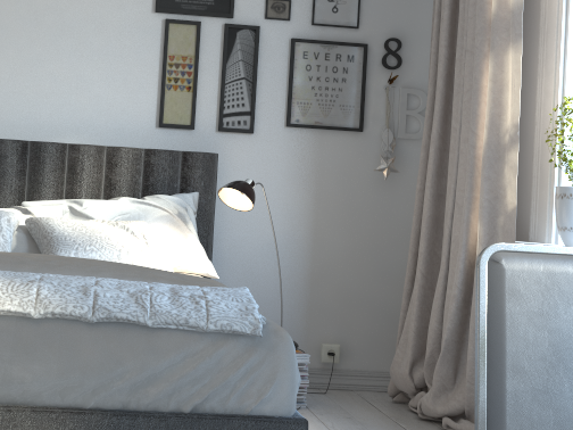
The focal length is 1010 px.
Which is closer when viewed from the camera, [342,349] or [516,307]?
[516,307]

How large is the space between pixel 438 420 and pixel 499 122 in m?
1.23

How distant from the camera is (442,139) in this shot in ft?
14.3

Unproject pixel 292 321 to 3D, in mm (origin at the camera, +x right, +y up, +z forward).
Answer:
(25, -492, 4752)

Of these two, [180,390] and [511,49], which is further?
[511,49]

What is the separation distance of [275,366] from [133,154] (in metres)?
2.11

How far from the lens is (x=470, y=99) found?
4.12 m

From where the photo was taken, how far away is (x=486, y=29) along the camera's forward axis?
3976 millimetres

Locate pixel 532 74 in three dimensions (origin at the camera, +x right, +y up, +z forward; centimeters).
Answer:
(99, 57, 418)

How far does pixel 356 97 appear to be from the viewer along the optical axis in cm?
478

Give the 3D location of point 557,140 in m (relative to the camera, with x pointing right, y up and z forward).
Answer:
(1.01, 0.28, 3.92)

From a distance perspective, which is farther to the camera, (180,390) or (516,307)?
(180,390)

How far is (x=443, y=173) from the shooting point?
4.38m

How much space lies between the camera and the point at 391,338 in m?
4.85

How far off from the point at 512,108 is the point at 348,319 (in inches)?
56.3

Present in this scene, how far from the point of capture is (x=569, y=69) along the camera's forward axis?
154 inches

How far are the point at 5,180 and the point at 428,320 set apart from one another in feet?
6.26

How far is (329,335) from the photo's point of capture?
15.7ft

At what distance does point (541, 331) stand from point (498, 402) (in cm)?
14

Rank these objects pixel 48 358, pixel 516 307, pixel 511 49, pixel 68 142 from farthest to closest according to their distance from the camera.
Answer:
pixel 68 142, pixel 511 49, pixel 48 358, pixel 516 307

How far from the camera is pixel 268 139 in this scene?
15.4 feet

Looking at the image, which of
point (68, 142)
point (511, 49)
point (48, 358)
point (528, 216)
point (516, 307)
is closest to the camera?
point (516, 307)

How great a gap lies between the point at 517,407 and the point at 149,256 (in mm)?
2325
